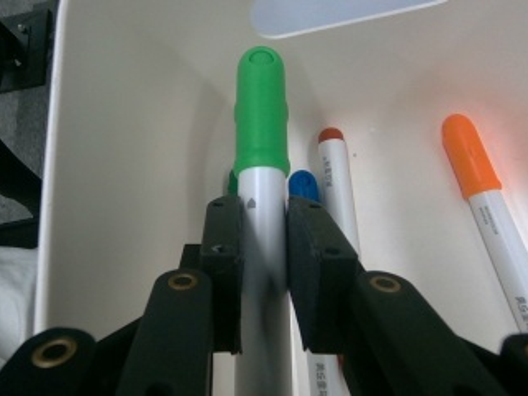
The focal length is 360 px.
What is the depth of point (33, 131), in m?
1.095
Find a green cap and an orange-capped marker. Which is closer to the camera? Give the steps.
Green cap: pixel (259, 116), depth ≈ 11.2 cm
Orange-capped marker: pixel (469, 154), depth ≈ 18.8 cm
Compare the depths: 11.2 < 18.8
Closer: green cap
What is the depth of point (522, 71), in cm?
16.1
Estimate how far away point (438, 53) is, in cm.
16.5
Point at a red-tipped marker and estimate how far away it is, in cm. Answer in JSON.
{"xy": [334, 165], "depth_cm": 20.0}
